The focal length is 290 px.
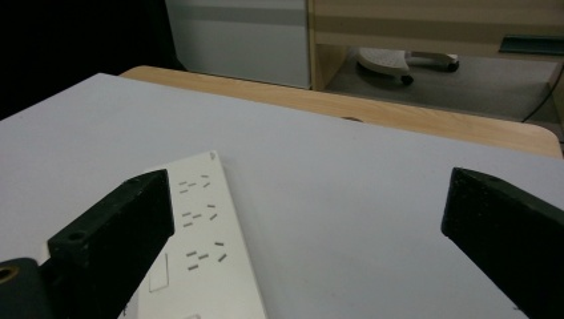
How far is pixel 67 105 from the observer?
1.722ft

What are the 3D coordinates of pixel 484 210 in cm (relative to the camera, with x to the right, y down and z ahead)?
(5.5, 1.4, 7.8)

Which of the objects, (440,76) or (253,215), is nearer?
(253,215)

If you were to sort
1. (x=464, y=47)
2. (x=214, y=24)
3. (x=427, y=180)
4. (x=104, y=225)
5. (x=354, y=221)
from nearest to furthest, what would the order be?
(x=104, y=225), (x=354, y=221), (x=427, y=180), (x=464, y=47), (x=214, y=24)

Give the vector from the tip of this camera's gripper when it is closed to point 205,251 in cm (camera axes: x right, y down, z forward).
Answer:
(-7.0, 6.9, 12.2)

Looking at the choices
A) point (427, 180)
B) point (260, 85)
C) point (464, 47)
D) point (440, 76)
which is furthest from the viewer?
point (440, 76)

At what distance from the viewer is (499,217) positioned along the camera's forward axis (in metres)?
0.074

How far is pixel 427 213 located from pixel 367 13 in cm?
124.5

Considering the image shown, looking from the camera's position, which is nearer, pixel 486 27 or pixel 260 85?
pixel 260 85

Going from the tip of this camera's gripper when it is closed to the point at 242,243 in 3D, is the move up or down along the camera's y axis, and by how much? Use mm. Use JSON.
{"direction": "down", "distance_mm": 63}

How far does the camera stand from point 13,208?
33.1 cm

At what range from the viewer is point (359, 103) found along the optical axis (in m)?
0.471

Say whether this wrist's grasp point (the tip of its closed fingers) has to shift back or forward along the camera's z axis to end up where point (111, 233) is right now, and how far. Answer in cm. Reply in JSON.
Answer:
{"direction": "back", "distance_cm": 4.7}

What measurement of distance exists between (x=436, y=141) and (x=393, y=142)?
0.051 meters

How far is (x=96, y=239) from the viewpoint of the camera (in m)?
0.061

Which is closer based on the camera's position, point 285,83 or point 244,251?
point 244,251

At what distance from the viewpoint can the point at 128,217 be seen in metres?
0.071

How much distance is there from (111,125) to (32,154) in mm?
108

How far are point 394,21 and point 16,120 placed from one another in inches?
52.10

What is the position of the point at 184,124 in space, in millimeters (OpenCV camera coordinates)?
(-146, -53, 434)

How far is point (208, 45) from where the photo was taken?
5.505ft

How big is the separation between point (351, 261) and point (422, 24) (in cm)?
128.7

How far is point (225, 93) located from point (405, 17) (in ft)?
3.449

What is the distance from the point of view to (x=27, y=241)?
0.956ft

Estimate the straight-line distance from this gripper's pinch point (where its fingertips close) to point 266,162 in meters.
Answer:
0.238

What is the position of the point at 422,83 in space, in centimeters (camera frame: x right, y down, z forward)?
(81.8, -44.3, 167.3)

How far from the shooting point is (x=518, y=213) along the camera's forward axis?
0.069m
